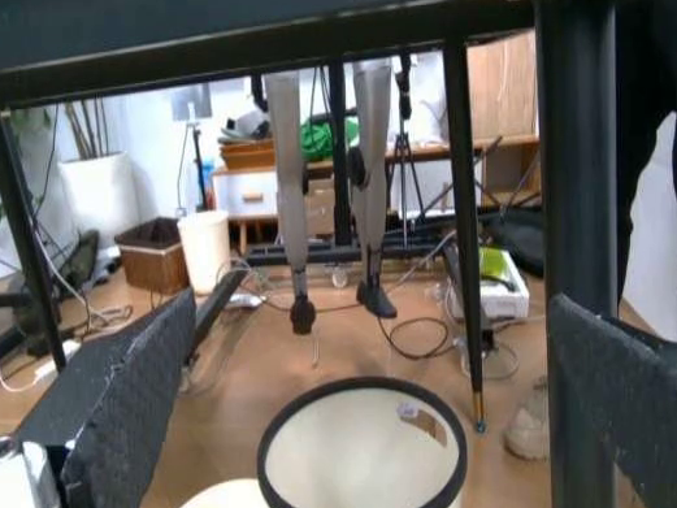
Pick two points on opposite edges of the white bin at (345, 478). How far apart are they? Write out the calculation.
True size ≈ 21.2 cm
Opposite edges: (257, 478), (465, 478)
Apparent size = 465 - 257 = 208 px
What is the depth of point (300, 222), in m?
1.230
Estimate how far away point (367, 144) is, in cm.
120.3
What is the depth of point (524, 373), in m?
1.371
